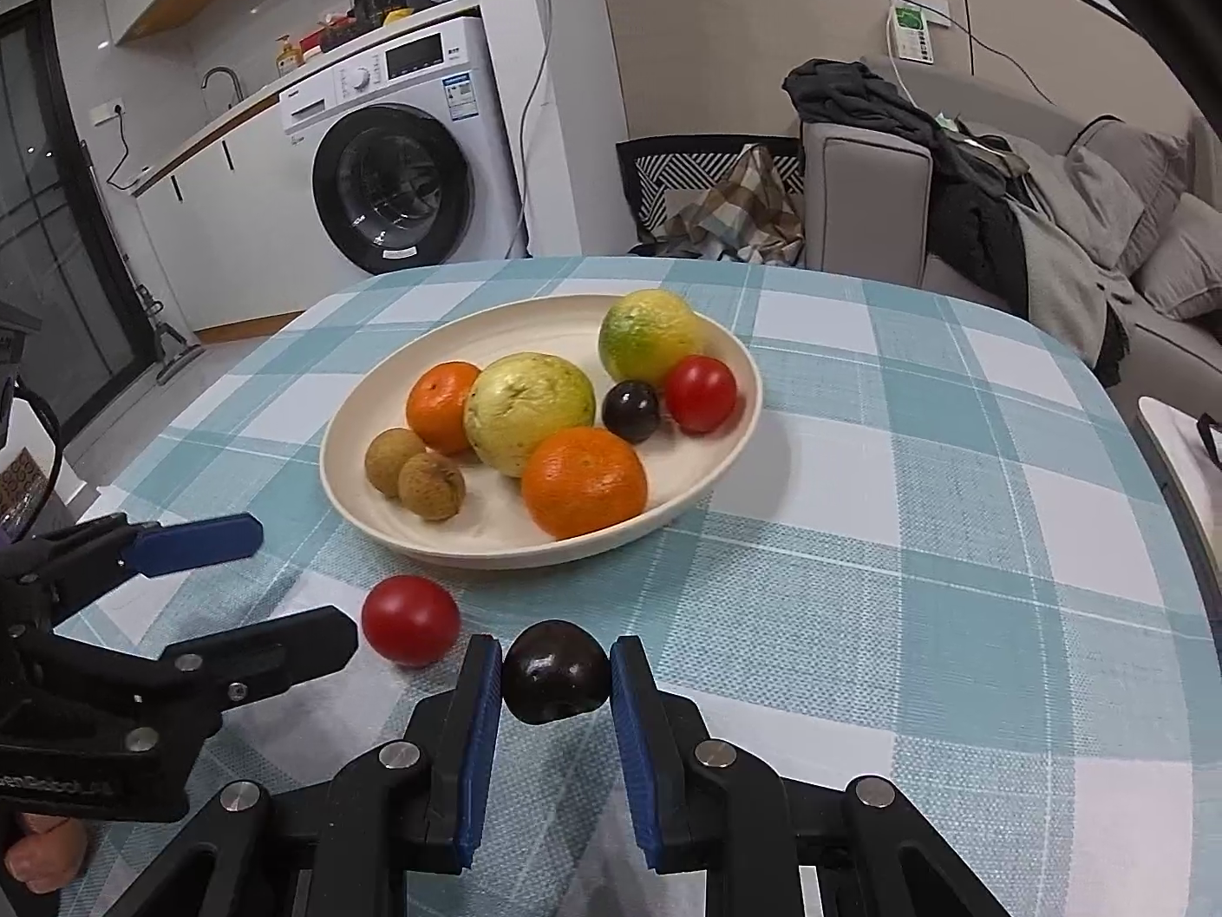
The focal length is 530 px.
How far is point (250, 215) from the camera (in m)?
1.35
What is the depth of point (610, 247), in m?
1.27
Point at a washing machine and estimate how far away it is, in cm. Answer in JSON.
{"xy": [409, 212], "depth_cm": 126.0}
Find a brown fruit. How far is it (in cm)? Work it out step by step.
Pixel: (429, 482)
Edge pixels: (402, 468), (461, 505)
Size in pixels = √((461 - 402)² + (505 - 468)²) = 70 px
Physical size ≈ 2.7 cm
Depth = focal length · physical size / size in pixels = 530 · 2.7 / 70 = 20.4 cm
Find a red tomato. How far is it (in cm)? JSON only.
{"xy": [409, 619], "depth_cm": 15.7}
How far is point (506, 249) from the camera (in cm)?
112.4
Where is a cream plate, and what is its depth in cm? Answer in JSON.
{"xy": [492, 533], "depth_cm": 20.2}
